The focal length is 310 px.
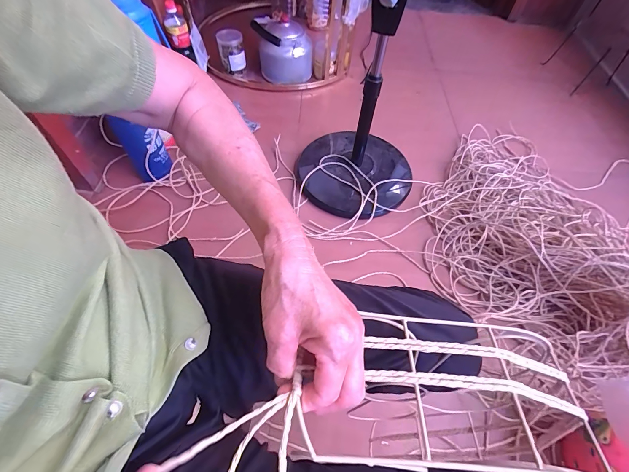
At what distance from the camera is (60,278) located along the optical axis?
204 mm

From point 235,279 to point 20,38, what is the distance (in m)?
0.272

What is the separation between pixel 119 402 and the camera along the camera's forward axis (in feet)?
0.764

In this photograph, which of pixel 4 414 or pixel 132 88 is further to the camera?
pixel 132 88

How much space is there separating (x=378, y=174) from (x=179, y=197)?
23.94 inches

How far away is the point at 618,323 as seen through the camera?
2.081 ft

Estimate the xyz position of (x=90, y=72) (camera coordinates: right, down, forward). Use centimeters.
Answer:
(-15.4, -11.2, 21.2)

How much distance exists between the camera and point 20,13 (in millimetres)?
171

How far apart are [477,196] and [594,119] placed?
71.4 cm

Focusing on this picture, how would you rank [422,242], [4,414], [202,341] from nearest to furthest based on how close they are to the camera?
[4,414], [202,341], [422,242]

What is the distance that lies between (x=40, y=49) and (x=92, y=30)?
36mm

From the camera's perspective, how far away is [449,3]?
1572 mm

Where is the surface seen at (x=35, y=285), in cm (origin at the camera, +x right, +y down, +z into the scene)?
(-16.8, 3.0, 18.6)

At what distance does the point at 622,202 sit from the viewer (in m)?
1.041

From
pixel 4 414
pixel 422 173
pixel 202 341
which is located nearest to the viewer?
pixel 4 414

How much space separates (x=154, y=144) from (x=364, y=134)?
62.5 centimetres

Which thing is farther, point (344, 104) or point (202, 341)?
point (344, 104)

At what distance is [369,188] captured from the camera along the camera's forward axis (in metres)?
0.920

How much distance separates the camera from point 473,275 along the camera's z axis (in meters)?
0.794

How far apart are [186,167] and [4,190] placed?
835 millimetres

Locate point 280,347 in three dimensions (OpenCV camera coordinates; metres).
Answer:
(-0.025, 0.080, 0.223)

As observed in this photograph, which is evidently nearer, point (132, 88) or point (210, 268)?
point (132, 88)

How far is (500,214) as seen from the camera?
2.664 ft
